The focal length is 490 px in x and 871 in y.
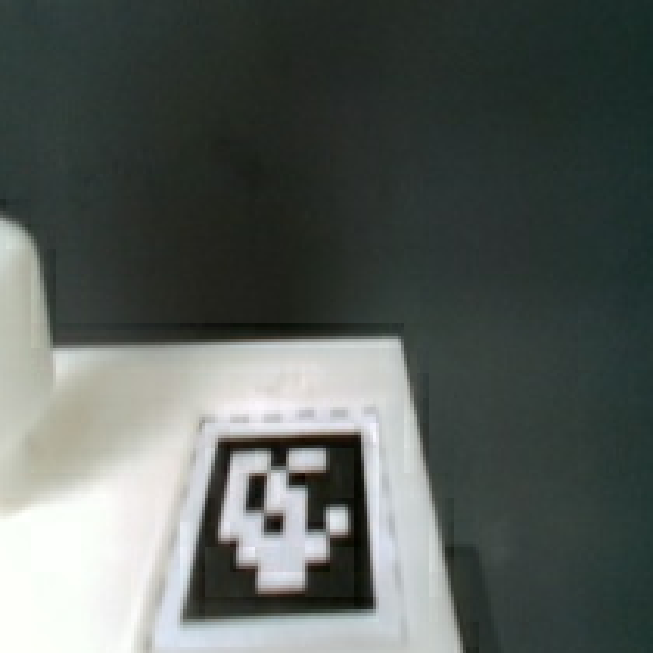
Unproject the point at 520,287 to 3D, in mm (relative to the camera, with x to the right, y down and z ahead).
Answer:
(56, -6, 141)

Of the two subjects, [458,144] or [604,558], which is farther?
[604,558]

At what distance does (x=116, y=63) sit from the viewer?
0.13m

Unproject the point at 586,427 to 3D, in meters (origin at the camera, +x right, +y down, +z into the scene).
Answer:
(0.081, 0.018, 0.152)

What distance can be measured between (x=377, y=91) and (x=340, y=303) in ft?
0.12

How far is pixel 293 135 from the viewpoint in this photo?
0.13 m

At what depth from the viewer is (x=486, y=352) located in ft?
0.48

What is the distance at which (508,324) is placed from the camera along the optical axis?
5.67 inches

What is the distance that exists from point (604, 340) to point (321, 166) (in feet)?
0.29

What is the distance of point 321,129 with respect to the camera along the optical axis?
13.1 cm

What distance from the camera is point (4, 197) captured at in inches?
5.33

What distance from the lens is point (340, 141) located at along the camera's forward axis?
0.13 metres

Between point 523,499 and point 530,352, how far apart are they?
0.097 ft

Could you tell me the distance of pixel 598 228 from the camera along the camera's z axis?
0.451ft

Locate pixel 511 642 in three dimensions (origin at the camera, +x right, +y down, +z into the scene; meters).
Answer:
(0.065, 0.062, 0.172)

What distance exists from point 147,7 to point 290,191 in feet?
0.14

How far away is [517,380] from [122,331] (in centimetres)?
11.8

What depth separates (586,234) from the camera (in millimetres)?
138

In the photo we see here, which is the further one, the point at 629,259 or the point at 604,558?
the point at 604,558

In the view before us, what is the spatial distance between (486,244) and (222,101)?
0.08 m
